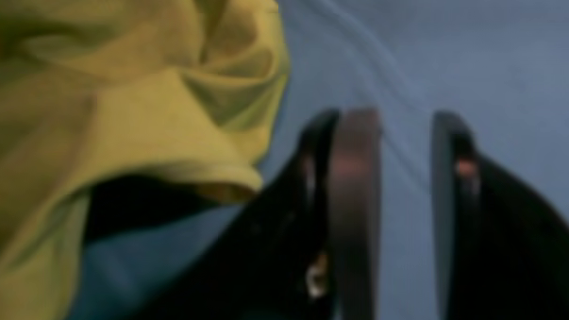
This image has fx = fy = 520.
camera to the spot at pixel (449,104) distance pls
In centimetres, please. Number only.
20.6

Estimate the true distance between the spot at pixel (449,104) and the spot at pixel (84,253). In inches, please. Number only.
6.8

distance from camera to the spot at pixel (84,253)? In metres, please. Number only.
0.253

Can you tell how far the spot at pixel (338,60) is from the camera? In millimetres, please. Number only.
234

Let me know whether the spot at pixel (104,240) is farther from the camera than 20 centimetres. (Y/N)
Y

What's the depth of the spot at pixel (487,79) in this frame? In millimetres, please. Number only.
203

